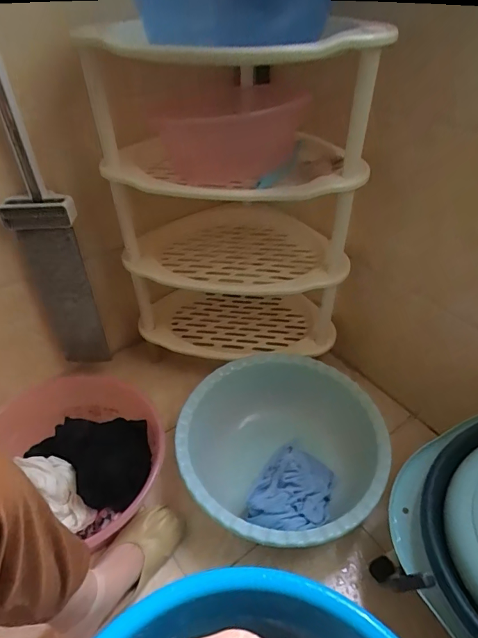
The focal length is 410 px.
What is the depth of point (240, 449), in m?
0.714
